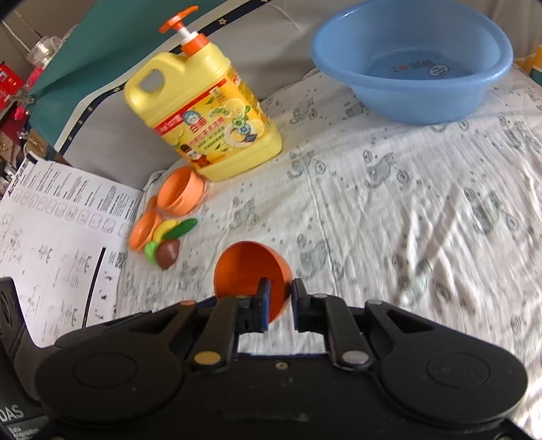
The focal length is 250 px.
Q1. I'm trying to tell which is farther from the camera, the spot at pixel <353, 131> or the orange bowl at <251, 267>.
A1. spot at pixel <353, 131>

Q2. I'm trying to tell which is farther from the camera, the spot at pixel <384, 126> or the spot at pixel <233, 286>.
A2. spot at pixel <384, 126>

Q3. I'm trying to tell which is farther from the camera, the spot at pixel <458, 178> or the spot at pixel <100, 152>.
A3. spot at pixel <100, 152>

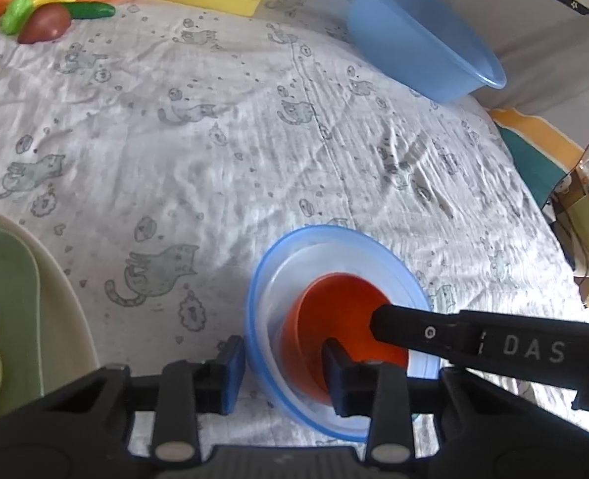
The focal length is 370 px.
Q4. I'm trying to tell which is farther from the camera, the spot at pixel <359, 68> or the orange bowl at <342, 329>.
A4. spot at pixel <359, 68>

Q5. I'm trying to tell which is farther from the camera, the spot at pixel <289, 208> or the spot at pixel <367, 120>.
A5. spot at pixel <367, 120>

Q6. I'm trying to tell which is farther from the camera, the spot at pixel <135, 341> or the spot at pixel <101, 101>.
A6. spot at pixel <101, 101>

